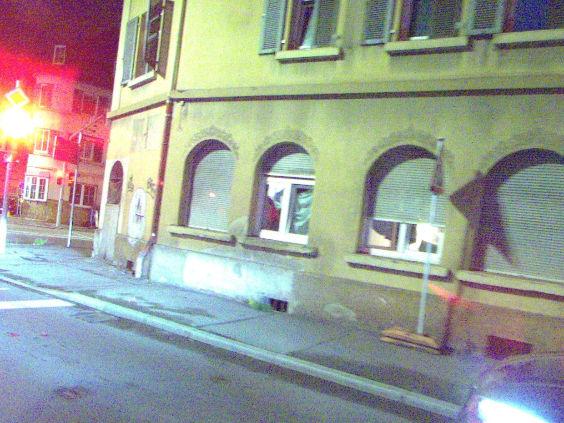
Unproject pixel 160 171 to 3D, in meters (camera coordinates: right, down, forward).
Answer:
(-2.59, -0.81, 9.81)

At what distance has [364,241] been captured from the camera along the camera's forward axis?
774 centimetres

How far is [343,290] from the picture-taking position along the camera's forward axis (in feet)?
24.6

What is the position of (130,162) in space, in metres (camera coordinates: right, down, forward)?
(-3.85, -1.18, 11.66)

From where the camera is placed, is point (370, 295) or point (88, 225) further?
point (88, 225)

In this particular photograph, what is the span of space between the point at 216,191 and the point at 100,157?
2664 centimetres

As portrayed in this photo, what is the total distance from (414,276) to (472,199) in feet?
4.71

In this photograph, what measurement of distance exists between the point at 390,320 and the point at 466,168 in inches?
101

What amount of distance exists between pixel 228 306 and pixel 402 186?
3.65m

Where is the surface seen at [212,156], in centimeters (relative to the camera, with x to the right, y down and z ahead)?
(-145, -111, 952)

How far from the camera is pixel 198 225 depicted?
378 inches

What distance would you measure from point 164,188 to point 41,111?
2663 cm

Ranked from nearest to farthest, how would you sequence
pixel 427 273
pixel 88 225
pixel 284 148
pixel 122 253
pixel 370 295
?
pixel 427 273, pixel 370 295, pixel 284 148, pixel 122 253, pixel 88 225

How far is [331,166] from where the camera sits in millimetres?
7896

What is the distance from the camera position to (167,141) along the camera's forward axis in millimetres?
9881

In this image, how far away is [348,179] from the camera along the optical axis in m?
7.70

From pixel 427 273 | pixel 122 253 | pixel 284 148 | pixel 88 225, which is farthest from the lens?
pixel 88 225

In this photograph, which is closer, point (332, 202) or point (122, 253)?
point (332, 202)

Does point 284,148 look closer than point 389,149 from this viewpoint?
No

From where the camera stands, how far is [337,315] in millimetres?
7541

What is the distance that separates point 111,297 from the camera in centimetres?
759

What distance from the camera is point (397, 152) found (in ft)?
24.8

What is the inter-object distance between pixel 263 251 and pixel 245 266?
47 centimetres
